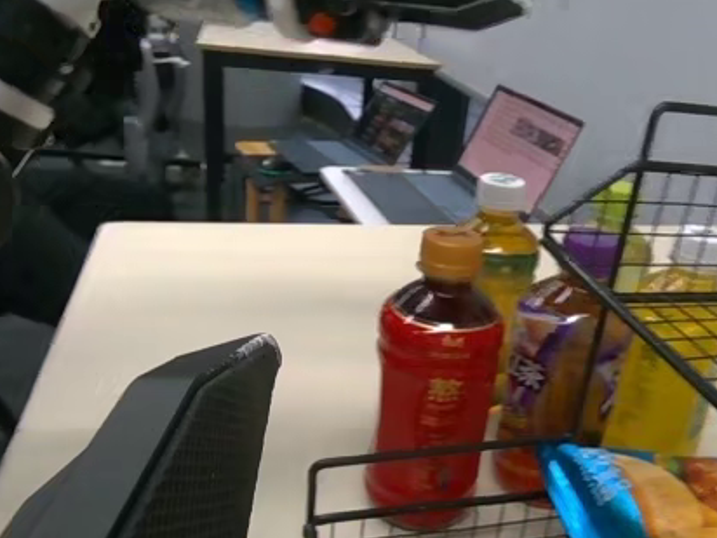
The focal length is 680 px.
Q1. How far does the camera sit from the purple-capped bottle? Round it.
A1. About 0.36 metres.

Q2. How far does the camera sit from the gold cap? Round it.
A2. About 0.32 metres.

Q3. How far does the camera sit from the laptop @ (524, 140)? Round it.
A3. About 1.31 metres.

